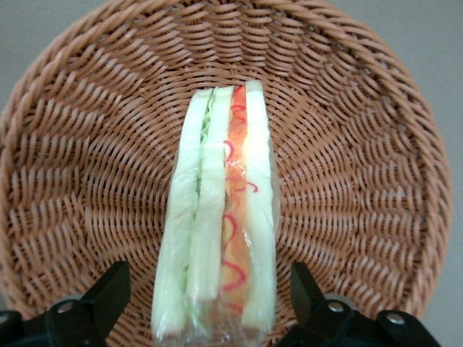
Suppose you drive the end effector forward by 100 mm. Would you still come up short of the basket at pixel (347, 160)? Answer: No
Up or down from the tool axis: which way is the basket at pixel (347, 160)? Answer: Up
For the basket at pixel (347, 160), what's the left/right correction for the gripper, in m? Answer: Right by 0.10 m
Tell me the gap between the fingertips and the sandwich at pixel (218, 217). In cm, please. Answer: 6 cm
